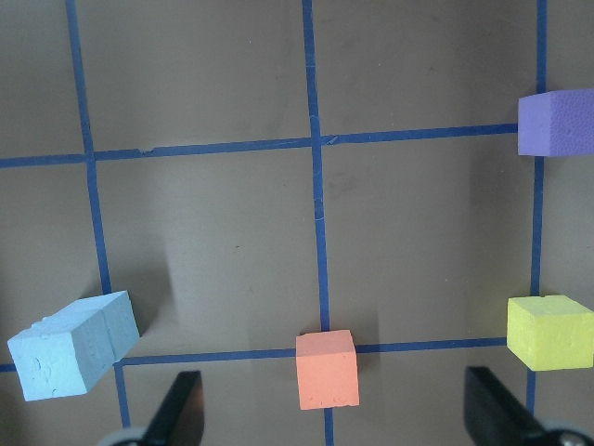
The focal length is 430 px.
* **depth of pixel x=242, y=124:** 459 millimeters
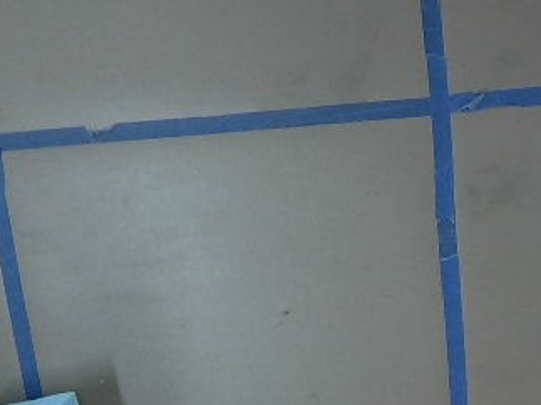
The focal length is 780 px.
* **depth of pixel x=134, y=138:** 435 millimeters
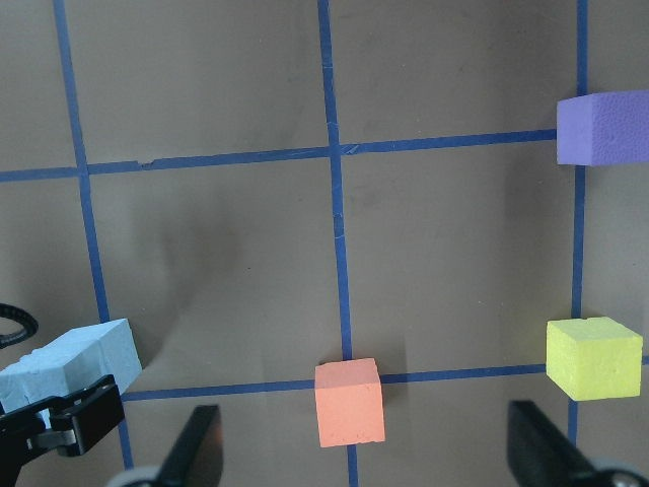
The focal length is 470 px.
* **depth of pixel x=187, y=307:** 483 millimeters
